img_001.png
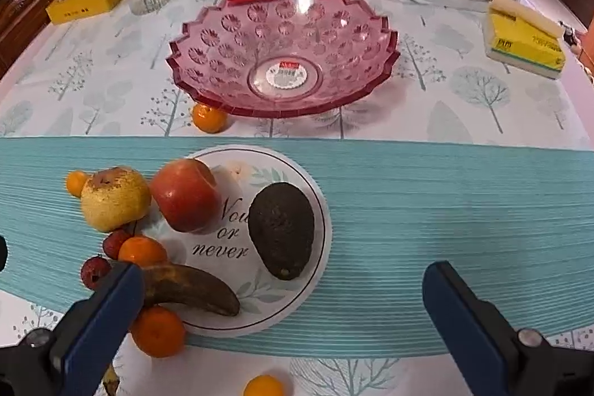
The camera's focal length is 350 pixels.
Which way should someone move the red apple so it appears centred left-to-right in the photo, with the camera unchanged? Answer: right
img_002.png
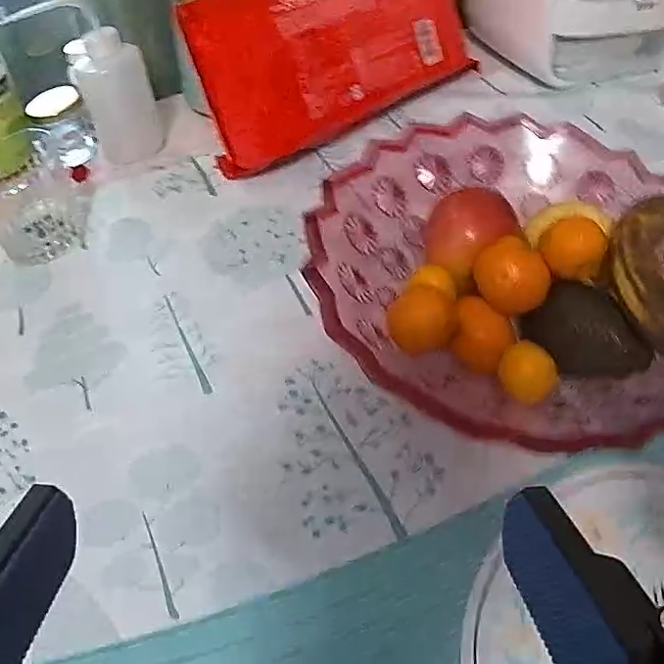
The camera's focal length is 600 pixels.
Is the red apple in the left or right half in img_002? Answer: right
